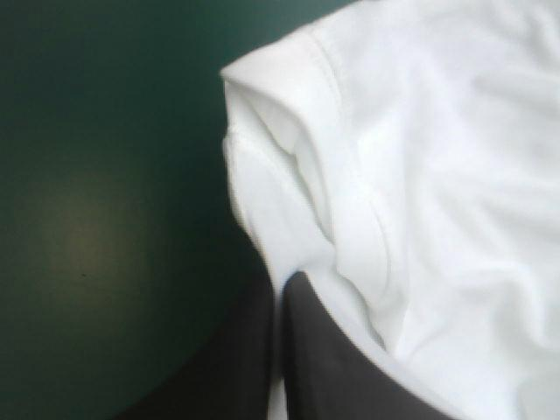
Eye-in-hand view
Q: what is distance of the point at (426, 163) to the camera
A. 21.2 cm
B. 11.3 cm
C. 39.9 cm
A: A
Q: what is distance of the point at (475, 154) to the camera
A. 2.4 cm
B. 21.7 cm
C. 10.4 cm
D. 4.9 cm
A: B
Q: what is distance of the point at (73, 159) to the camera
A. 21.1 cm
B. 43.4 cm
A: A
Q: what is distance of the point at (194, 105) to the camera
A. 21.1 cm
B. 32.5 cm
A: A
